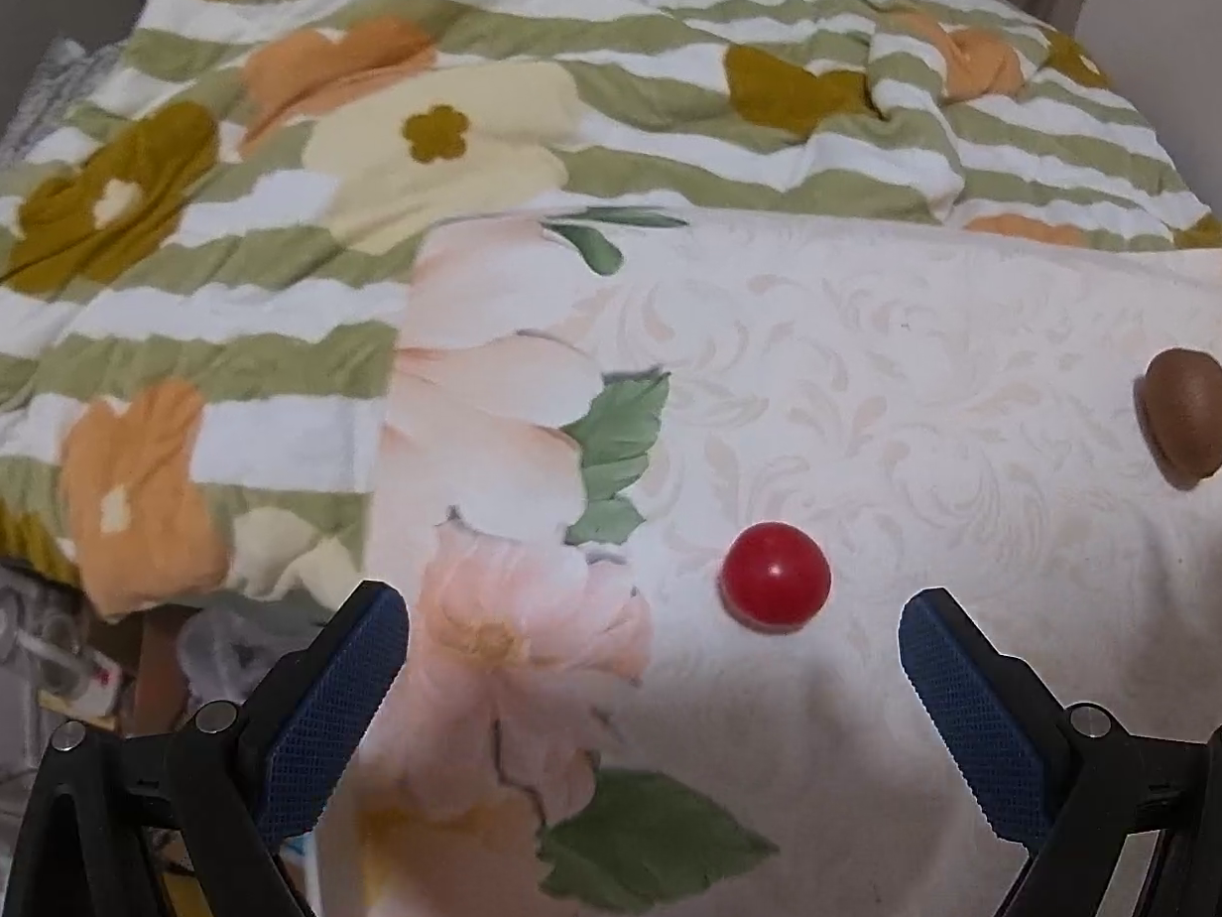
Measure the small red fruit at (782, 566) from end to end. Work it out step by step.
Physical size ~ 3.2 cm
Opposite edges: (746, 625), (803, 533)
Size in pixels = sqrt((803 - 746)**2 + (625 - 533)**2) = 108 px
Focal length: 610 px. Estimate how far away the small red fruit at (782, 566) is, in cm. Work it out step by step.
Distance = focal length * physical size / size in pixels = 610 * 3.2 / 108 = 18.1 cm
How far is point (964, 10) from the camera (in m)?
0.80
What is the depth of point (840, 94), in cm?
56.5
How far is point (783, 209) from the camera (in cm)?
48.4
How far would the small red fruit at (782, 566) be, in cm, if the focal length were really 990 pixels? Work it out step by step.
Distance = focal length * physical size / size in pixels = 990 * 3.2 / 108 = 29.3 cm
